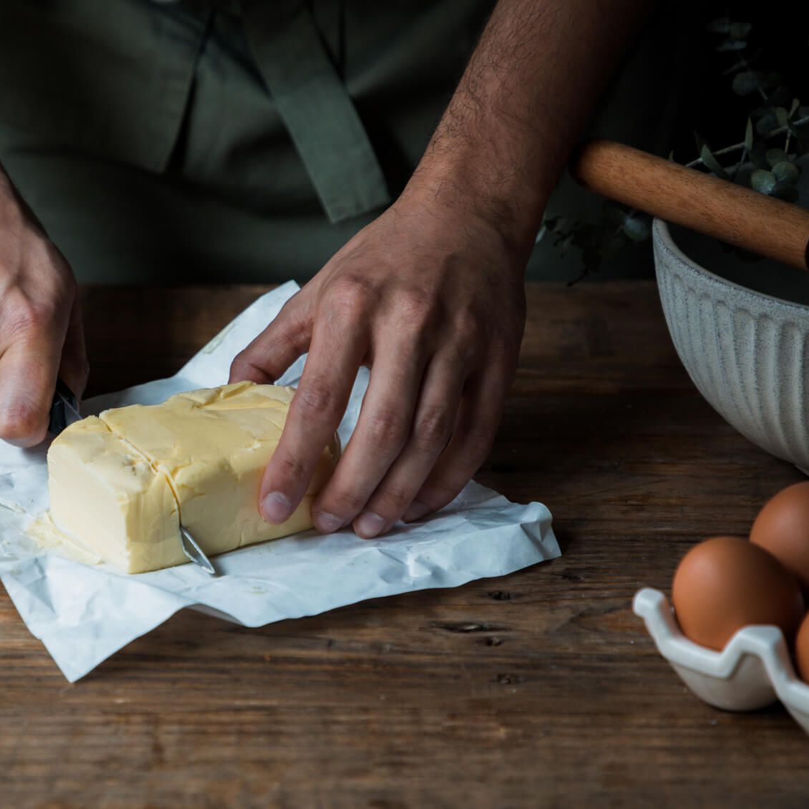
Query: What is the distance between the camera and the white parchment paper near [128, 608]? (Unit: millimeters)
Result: 639
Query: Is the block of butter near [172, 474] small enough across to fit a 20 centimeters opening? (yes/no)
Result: Yes
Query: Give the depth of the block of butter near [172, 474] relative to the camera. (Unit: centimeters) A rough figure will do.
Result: 68
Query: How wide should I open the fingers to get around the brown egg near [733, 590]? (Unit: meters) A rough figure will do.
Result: 0.04
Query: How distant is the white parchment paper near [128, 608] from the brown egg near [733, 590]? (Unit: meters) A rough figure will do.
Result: 0.22
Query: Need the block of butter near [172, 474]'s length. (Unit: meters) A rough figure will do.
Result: 0.12
